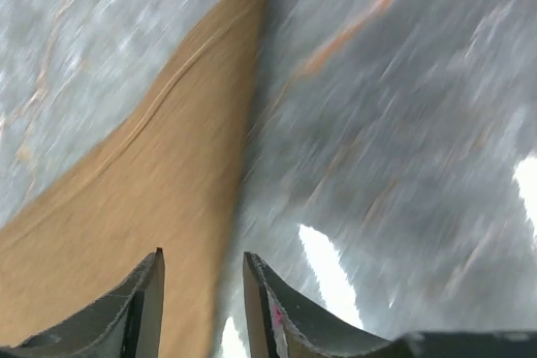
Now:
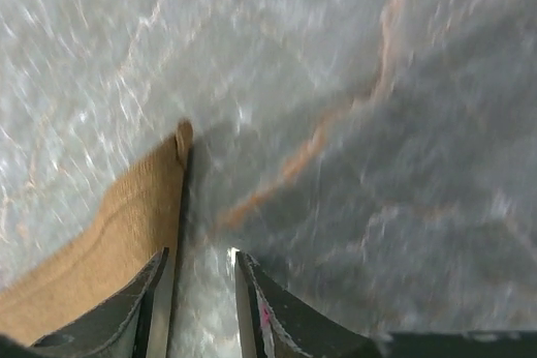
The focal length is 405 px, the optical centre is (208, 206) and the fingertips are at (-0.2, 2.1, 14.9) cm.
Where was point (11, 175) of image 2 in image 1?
[10, 90]
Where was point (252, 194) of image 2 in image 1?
[340, 29]
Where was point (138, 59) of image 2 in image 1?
out of view
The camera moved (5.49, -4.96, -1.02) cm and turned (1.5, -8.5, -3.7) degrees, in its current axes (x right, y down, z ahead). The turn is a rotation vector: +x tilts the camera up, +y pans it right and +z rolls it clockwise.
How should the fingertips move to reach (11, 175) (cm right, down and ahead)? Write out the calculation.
Same point in image 1: (10, 90)
Lens distortion: small
With the camera's turn undone = (10, 90) rotated by (-1.5, 8.5, 3.7) degrees = (88, 98)
Parallax in x = 88 − 11 = 77 px
Pixels from centre = 88 − 208 = -120 px
Depth = (focal length × move right − pixels from centre × move ahead) ÷ parallax = (405 × 5.49 − (-120) × (-1.02)) ÷ 77 = (2223.45 − 122.4) ÷ 77 = 2101.05 ÷ 77 = 27.3 cm
Right of the camera = (x − centre x) × depth ÷ focal length = (11 − 208) × 27.3 ÷ 405 = -13.3 cm
Down from the camera = (y − centre y) × depth ÷ focal length = (175 − 206) × 27.3 ÷ 405 = -2.1 cm
Offset = (right, down, depth) − fingertips = (-13.3, -2.1, 27.3) − (-0.2, 2.1, 14.9) = (-13.1, -4.2, 12.4) cm
Would the fingertips close on that exact spot? no
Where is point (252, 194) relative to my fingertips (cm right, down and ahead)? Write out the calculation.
Same point in image 1: (340, 29)
Lens distortion: small
With the camera's turn undone = (340, 29) rotated by (-1.5, 8.5, 3.7) degrees = (420, 42)
Parallax in x = 420 − 252 = 168 px
Pixels from centre = 420 − 208 = 212 px
Depth = (focal length × move right − pixels from centre × move ahead) ÷ parallax = (405 × 5.49 − 212 × (-1.02)) ÷ 168 = (2223.45 − (-216.24)) ÷ 168 = 2439.69 ÷ 168 = 14.5 cm
Right of the camera = (x − centre x) × depth ÷ focal length = (252 − 208) × 14.5 ÷ 405 = 1.6 cm
Down from the camera = (y − centre y) × depth ÷ focal length = (194 − 206) × 14.5 ÷ 405 = -0.4 cm
Offset = (right, down, depth) − fingertips = (1.6, -0.4, 14.5) − (-0.2, 2.1, 14.9) = (1.8, -2.5, -0.4) cm
Would the fingertips close on that exact spot? no
